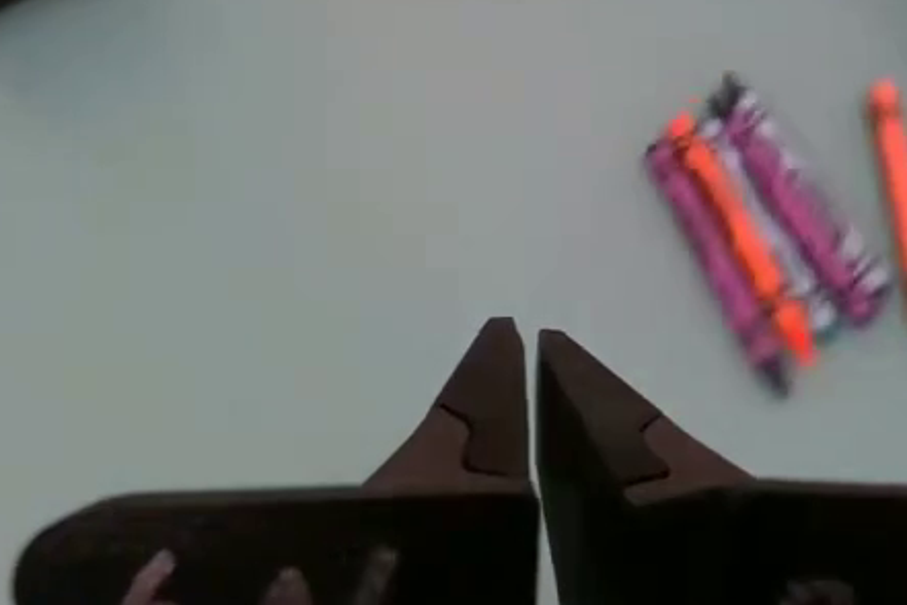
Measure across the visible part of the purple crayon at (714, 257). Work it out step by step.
Real size ≈ 9.2 cm
Opposite edges: (655, 142), (786, 394)
Apparent size = √((786 − 655)² + (394 − 142)²) = 284 px
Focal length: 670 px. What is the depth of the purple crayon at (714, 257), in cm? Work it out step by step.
Depth = focal length × real size ÷ apparent size = 670 × 9.2 ÷ 284 = 21.7 cm
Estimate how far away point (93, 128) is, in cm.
25.9
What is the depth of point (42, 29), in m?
0.28
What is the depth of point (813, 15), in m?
0.25
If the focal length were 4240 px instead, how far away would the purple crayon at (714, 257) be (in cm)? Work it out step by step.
Depth = focal length × real size ÷ apparent size = 4240 × 9.2 ÷ 284 = 137.4 cm
